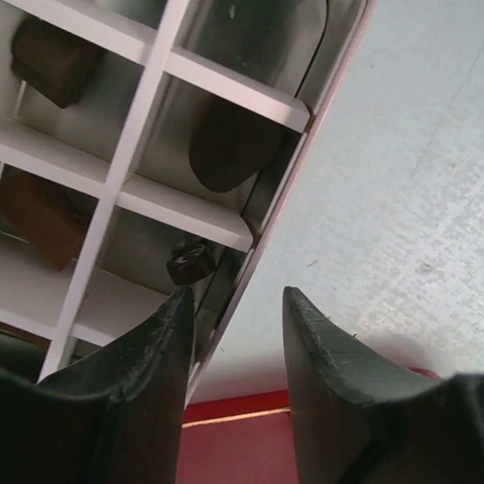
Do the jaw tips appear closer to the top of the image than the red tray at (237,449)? Yes.
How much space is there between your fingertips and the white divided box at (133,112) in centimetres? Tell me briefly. That's about 7 cm.
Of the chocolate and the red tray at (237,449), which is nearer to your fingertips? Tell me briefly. Looks like the chocolate.
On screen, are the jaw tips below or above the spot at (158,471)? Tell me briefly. In the picture, the jaw tips are above the spot at (158,471).
